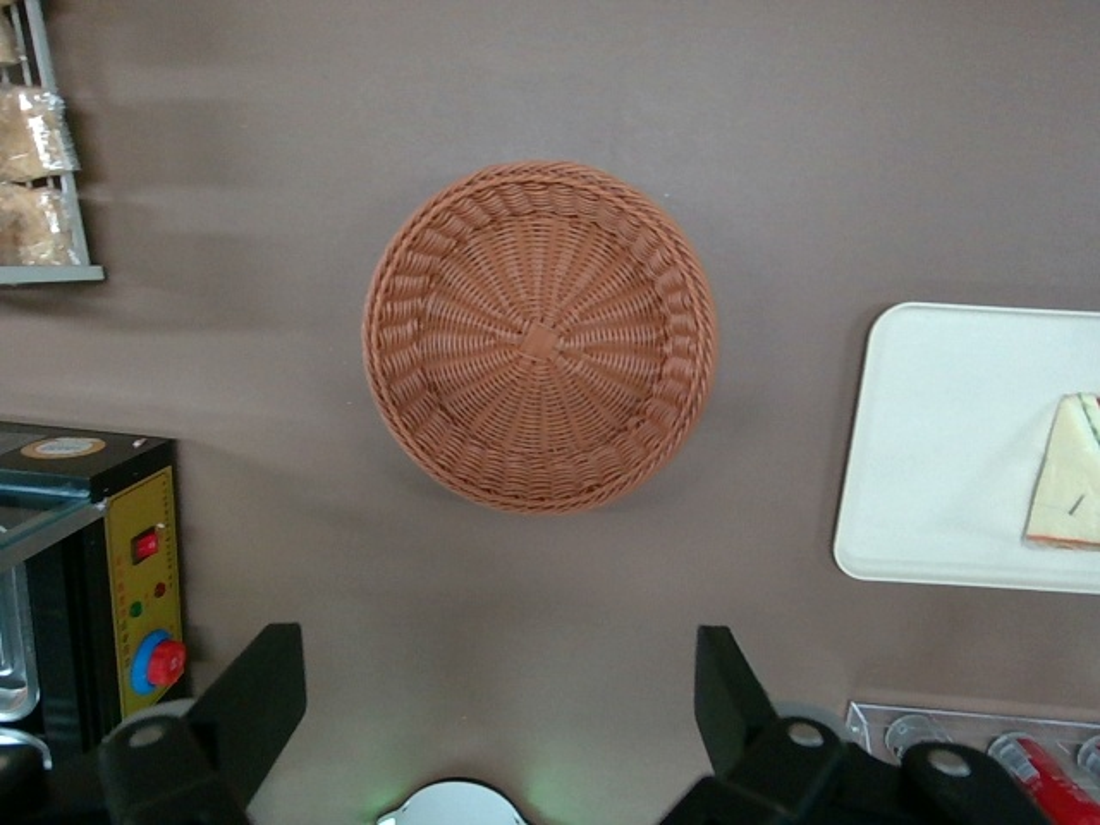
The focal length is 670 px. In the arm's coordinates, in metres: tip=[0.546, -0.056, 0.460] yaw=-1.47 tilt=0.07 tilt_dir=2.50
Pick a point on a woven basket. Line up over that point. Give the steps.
Woven basket: at (540, 313)
Spot straight below the gripper: (562, 371)
Error right in the picture ≈ -0.019 m
Error up in the picture ≈ 0.051 m
Picture right, in the arm's axes = (cos(yaw), sin(yaw)) = (cos(-1.47), sin(-1.47)) = (0.101, -0.995)
Picture up, in the arm's axes = (-sin(yaw), cos(yaw)) = (0.995, 0.101)
Move = error right × picture right + error up × picture up = -0.019 × (0.101, -0.995) + 0.051 × (0.995, 0.101) = (0.049, 0.024) m
Target = tip + move = (0.546, -0.056) + (0.049, 0.024) = (0.595, -0.032) m
Length of the move = √(0.049² + 0.024²) = 0.055 m
Already lined up (within 0.02 m)? 0.055 ≥ 0.02, so no
